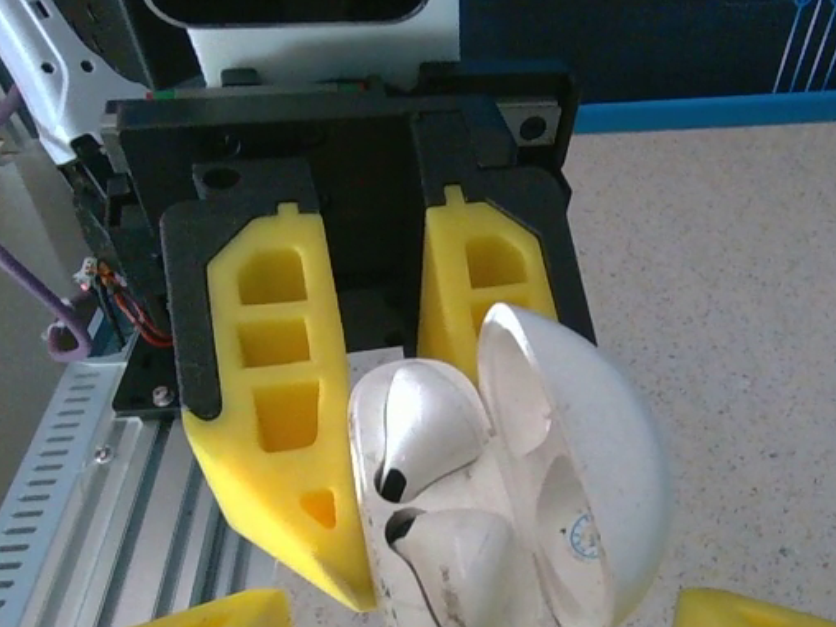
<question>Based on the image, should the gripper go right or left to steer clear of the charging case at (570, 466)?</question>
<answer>left</answer>
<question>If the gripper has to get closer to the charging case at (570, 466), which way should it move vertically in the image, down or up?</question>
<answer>up</answer>
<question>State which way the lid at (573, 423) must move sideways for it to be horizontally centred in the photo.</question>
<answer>left</answer>
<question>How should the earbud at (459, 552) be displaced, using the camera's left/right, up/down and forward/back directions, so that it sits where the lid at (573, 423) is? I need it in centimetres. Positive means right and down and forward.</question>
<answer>(1.4, -1.6, -0.1)</answer>
